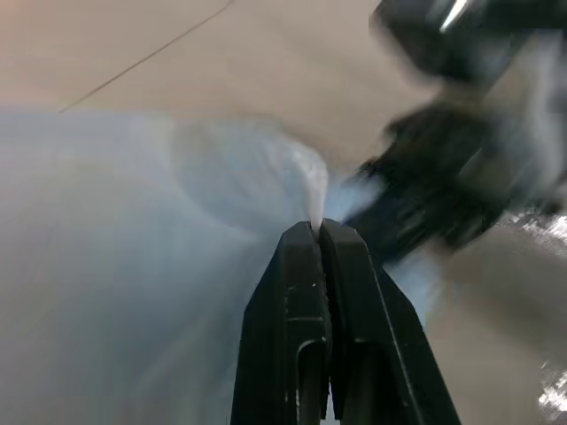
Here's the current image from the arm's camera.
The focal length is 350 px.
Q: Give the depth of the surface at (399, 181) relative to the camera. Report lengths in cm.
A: 13.6cm.
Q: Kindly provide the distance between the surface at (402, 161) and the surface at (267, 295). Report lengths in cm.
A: 9.2cm.
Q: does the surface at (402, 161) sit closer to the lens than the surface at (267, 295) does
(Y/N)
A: N.
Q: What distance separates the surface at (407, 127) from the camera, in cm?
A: 13.4cm.
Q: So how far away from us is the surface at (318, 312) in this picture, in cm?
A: 6.0cm.
